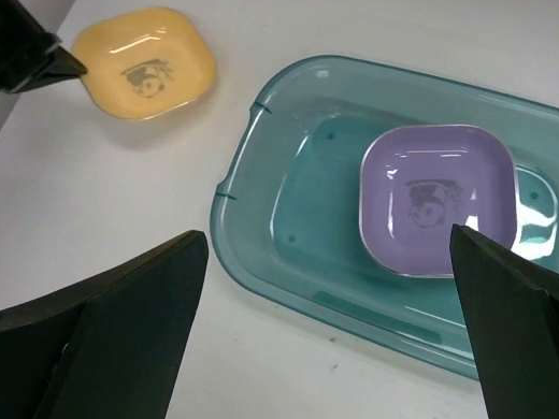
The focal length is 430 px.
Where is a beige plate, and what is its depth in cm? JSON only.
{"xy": [151, 63], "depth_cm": 51.2}
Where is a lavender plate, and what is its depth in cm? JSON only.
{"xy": [430, 178], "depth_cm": 42.1}
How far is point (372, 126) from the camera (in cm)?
49.5
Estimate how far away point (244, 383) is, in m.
0.44
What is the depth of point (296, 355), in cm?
44.1
